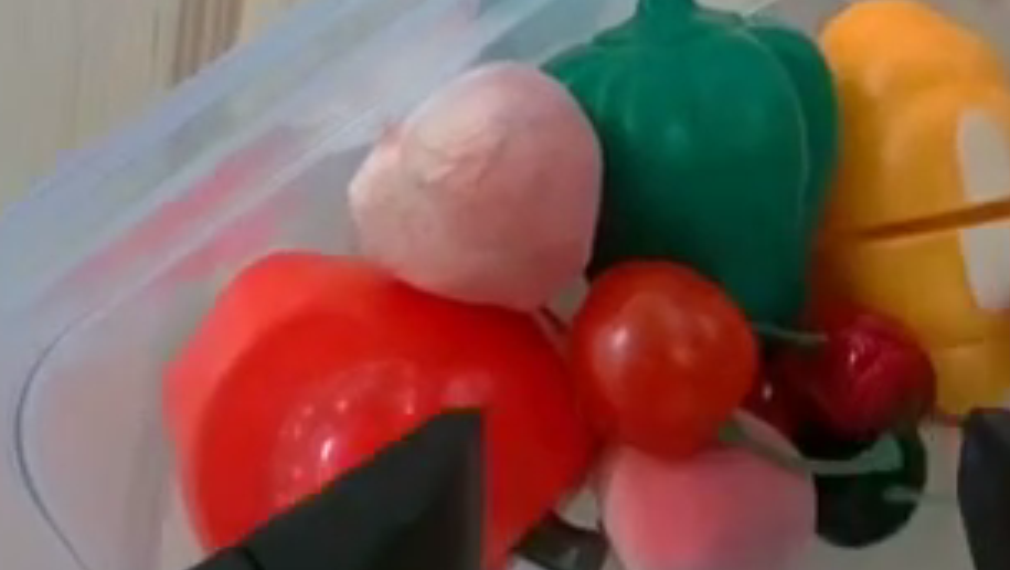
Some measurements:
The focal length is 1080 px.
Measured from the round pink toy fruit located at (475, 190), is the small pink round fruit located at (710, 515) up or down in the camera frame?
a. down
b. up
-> a
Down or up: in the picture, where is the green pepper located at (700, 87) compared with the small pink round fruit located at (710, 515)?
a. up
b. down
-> a
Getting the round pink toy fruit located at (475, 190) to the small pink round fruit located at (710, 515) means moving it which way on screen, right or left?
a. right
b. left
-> a
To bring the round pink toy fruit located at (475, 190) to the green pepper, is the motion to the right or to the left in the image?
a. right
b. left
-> a
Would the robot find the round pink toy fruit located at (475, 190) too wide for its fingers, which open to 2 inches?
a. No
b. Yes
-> a
